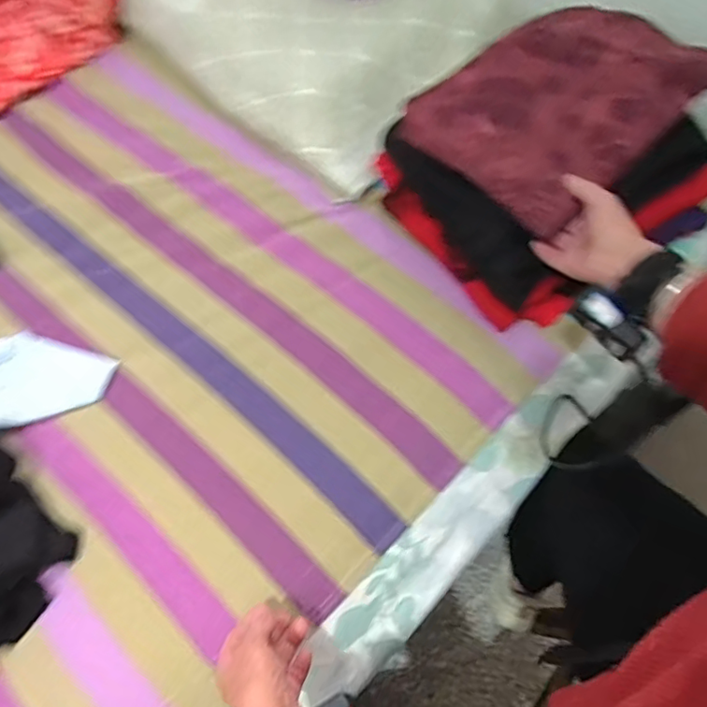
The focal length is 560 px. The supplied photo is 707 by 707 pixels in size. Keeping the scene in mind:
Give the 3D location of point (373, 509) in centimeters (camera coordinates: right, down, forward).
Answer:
(2.1, 16.0, 57.0)

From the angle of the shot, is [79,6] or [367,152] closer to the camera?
[367,152]

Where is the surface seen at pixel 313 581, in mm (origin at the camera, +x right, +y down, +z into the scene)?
(-39, 224, 545)

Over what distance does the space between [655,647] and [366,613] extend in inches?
11.96

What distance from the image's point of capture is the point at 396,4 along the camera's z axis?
809mm

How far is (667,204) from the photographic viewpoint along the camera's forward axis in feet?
2.180

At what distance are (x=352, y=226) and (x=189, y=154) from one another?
26.8cm

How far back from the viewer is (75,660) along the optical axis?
517 millimetres

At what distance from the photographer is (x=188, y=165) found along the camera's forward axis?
2.520 feet

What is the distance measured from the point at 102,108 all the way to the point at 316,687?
0.840 meters

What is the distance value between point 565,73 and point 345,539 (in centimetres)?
54.5

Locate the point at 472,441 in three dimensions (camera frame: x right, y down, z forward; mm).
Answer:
(131, 97, 607)

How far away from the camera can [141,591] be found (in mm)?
542

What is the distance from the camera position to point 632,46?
60.2 centimetres

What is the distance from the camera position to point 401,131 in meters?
0.657

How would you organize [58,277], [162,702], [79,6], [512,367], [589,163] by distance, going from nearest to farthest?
[162,702] → [589,163] → [512,367] → [58,277] → [79,6]

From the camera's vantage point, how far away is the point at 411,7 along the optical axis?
805 mm

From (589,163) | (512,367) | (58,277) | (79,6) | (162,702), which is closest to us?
(162,702)

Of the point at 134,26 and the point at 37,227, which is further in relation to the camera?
the point at 134,26

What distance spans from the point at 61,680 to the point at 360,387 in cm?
39.6

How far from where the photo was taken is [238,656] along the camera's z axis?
17.17 inches

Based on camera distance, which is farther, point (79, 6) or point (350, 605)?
point (79, 6)

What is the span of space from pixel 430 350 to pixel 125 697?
17.84 inches
